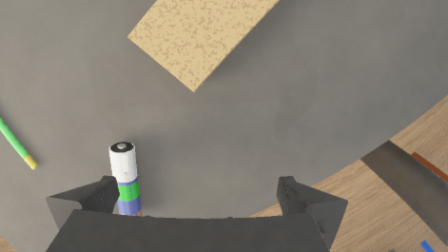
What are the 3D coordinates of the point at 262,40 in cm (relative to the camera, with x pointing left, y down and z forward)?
(-2.5, -5.5, 14.7)

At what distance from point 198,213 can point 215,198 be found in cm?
2.1

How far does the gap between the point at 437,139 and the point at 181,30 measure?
2.111 meters

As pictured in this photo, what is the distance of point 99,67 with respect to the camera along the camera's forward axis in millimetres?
144

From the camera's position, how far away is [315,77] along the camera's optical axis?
0.159 metres

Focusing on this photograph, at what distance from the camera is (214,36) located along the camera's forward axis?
122 millimetres

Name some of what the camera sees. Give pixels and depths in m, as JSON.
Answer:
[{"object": "battery", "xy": [125, 177], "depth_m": 0.155}, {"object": "box", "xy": [218, 6], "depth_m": 0.116}]

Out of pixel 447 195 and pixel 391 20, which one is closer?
pixel 391 20

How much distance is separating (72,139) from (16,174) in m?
0.090

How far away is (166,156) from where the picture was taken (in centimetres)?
17.1

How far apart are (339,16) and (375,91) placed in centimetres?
6.8

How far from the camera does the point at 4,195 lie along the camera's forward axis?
0.176 meters

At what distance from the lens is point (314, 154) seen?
0.594ft

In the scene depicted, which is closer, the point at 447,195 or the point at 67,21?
the point at 67,21

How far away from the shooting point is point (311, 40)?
0.489ft

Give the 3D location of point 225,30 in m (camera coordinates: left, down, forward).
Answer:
(-0.001, -0.050, 0.121)

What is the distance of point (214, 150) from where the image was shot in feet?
0.565
